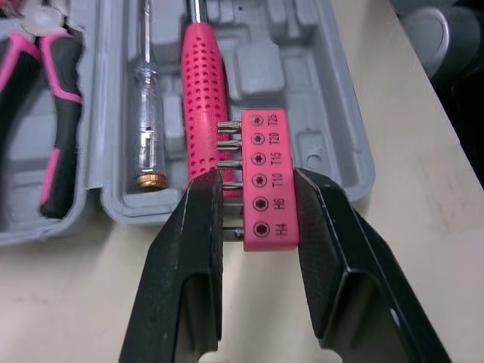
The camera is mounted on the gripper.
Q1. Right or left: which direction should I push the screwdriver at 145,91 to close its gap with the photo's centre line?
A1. right

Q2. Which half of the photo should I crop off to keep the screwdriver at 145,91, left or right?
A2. right

